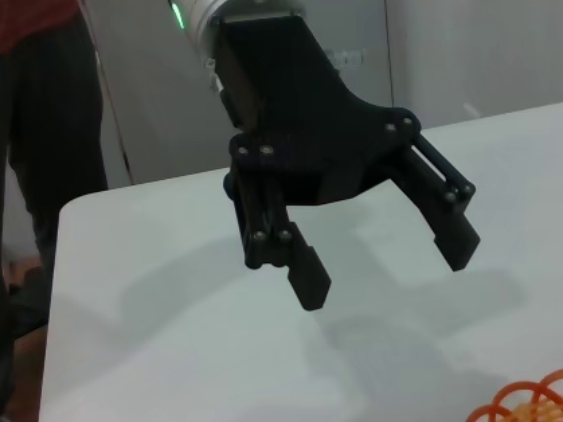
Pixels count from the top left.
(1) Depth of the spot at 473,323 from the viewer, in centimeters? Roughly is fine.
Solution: About 50 cm.
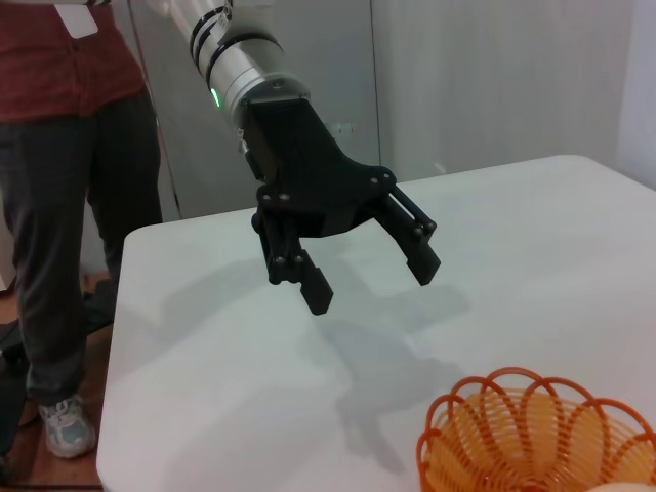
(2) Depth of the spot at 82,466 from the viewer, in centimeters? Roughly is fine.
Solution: About 135 cm.
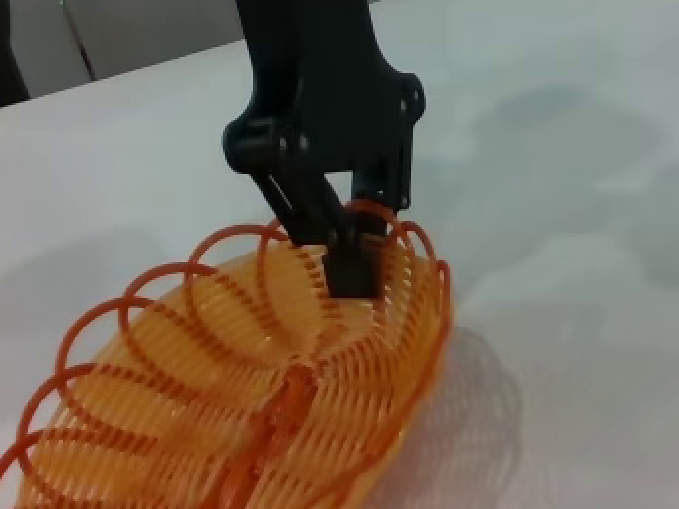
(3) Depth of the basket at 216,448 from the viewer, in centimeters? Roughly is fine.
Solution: About 41 cm.
